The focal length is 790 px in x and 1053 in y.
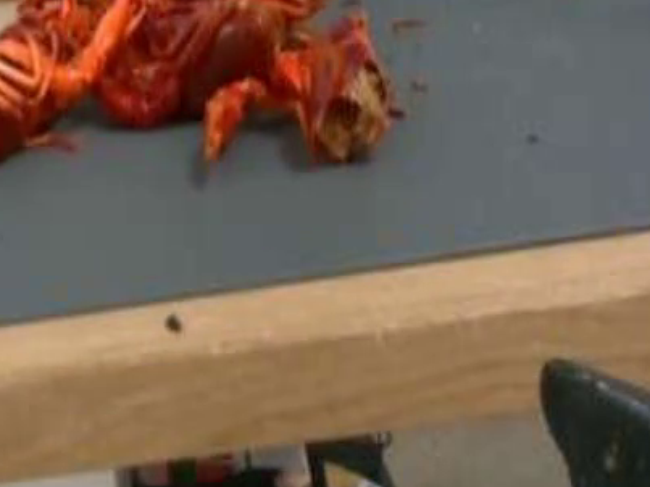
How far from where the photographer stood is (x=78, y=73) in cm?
30.2

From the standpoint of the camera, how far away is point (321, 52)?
27.5cm

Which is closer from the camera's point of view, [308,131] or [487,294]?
[487,294]

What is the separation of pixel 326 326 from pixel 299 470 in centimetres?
122.7

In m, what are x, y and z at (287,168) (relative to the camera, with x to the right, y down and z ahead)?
(-0.013, -0.018, 0.259)

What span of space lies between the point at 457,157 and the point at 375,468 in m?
1.163

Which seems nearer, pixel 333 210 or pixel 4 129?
pixel 333 210

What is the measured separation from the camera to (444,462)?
1.528m

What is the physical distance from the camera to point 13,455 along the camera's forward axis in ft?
0.554

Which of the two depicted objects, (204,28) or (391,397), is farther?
(204,28)

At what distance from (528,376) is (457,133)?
0.105 meters

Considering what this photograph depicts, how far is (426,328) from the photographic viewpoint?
0.182 meters

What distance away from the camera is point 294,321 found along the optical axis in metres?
0.181

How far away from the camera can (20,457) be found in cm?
16.9

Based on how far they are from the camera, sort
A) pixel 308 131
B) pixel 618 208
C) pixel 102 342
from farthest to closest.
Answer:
pixel 308 131, pixel 618 208, pixel 102 342

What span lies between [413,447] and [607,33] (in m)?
1.227

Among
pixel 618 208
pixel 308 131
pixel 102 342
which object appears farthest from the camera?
pixel 308 131

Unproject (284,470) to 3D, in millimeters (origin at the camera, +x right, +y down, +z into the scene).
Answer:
(-71, 297, 1372)

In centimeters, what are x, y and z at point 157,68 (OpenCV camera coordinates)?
(-6.8, -5.3, 31.9)

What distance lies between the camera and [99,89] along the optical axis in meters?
0.309

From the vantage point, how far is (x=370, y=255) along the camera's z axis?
0.672ft

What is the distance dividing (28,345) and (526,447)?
1483mm
